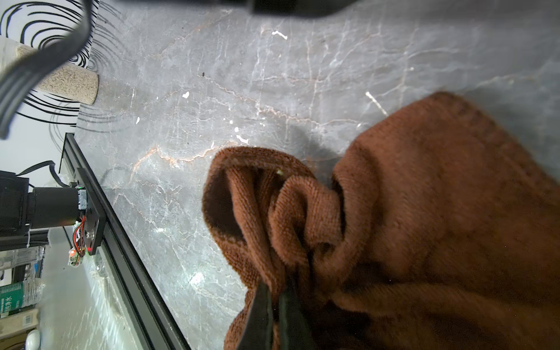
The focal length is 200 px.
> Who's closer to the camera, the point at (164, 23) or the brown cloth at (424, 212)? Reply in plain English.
For the point at (164, 23) versus the brown cloth at (424, 212), closer to the camera is the brown cloth at (424, 212).
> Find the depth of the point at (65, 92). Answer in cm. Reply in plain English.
The camera sees the point at (65, 92) at a depth of 36.8 cm.
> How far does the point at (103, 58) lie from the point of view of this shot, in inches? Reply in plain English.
The distance between the lens and the point at (103, 58) is 15.5 in.
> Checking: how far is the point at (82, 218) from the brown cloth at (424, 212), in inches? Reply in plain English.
Straight-line distance, the point at (82, 218) to the brown cloth at (424, 212): 18.3 in.
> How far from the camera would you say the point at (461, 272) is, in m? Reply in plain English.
The camera sees the point at (461, 272) at a depth of 0.074 m.
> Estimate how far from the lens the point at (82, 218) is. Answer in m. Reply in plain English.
From where the picture was taken, the point at (82, 218) is about 0.332 m away.
